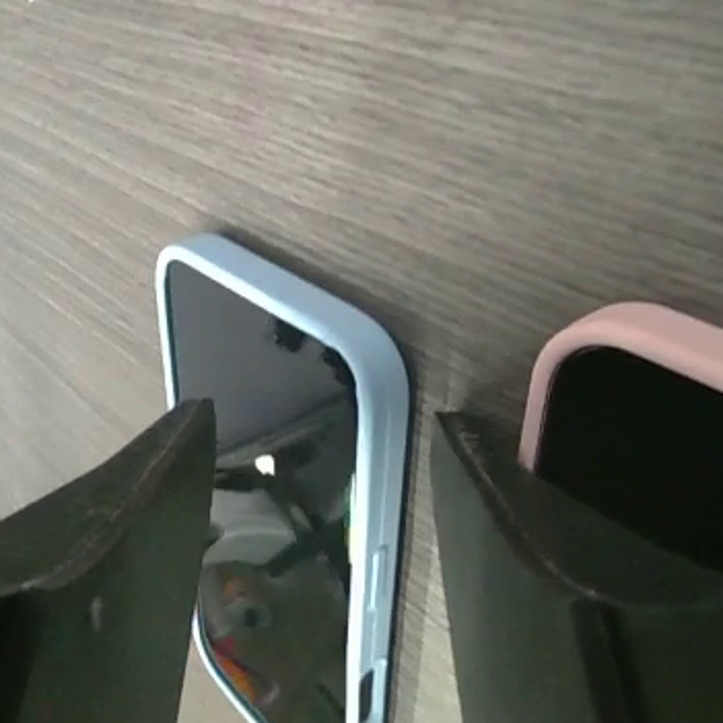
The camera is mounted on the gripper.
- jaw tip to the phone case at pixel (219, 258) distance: 48 mm
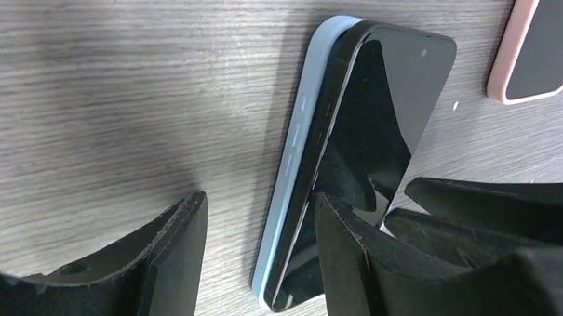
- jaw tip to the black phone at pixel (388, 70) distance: 75 mm
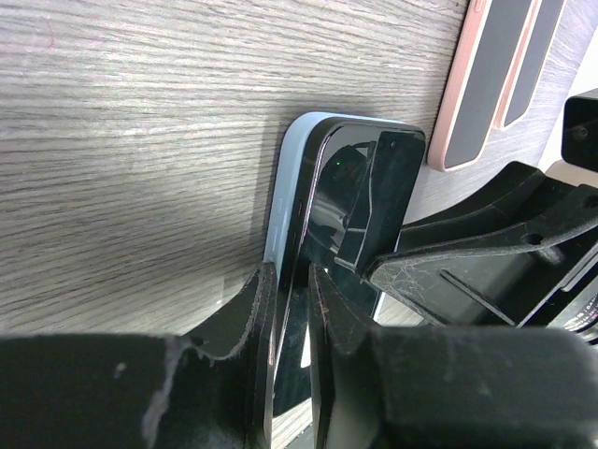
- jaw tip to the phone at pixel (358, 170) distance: 48 mm
